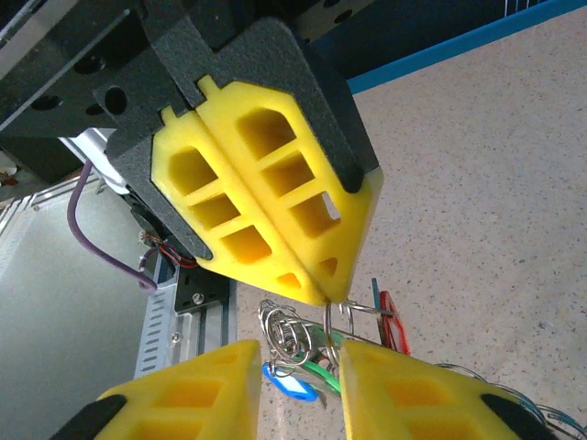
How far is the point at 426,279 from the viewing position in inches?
14.12

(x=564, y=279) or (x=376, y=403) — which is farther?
(x=564, y=279)

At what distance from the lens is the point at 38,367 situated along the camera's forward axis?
46.8cm

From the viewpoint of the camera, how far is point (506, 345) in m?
0.30

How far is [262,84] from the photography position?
72 mm

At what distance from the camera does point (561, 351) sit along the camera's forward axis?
0.921 feet

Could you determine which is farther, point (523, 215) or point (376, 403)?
point (523, 215)

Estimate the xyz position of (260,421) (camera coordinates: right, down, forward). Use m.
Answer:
(-0.032, 0.181, 0.327)

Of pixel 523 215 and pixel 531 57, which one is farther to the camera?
pixel 531 57

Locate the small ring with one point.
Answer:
(326,326)

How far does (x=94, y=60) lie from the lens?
0.08 metres

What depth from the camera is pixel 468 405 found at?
0.06 m

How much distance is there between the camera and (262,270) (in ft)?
0.31

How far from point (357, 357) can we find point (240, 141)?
0.176 ft

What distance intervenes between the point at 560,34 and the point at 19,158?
10.386ft

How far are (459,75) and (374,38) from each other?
17.4 cm

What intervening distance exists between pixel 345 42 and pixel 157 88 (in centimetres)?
64.1

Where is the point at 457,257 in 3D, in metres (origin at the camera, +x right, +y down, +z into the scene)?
(0.164, 0.034, 0.362)
